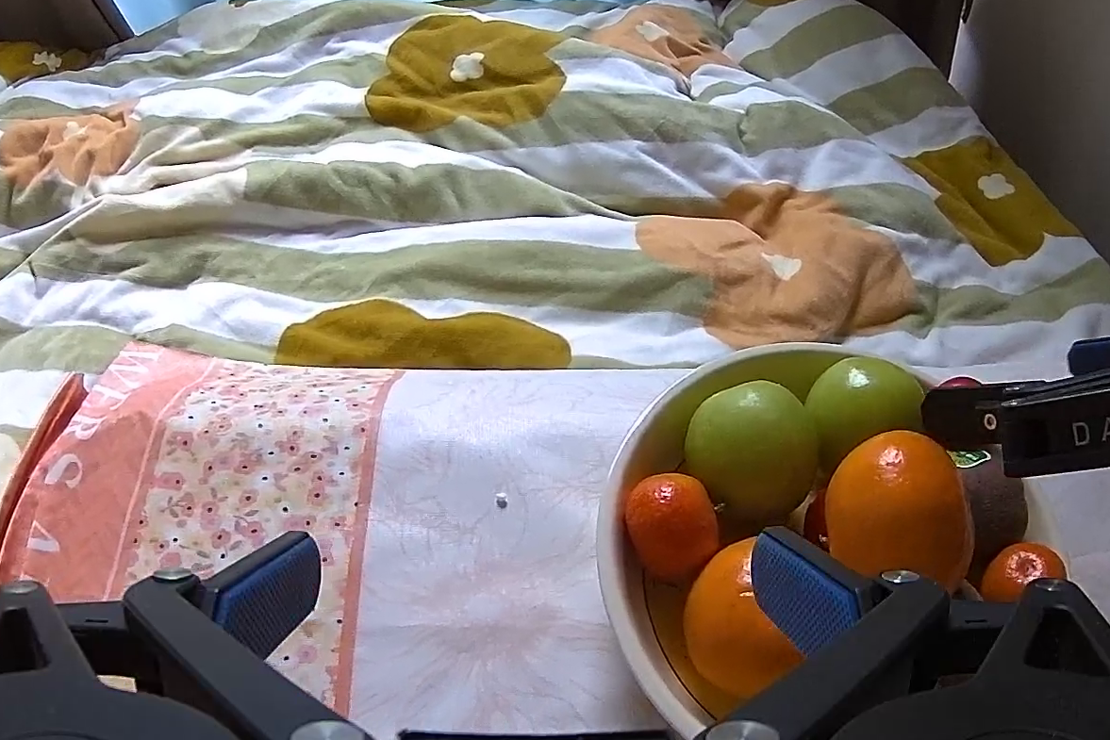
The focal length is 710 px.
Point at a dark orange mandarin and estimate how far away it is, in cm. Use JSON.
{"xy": [669, 513], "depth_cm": 23.7}
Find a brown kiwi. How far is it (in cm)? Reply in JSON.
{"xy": [999, 504], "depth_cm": 23.3}
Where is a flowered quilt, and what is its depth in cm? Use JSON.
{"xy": [558, 185], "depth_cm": 75.2}
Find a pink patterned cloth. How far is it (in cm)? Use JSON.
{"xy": [187, 457], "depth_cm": 29.9}
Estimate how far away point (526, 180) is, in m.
0.73
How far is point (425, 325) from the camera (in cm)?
60.2
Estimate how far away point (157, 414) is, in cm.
31.7
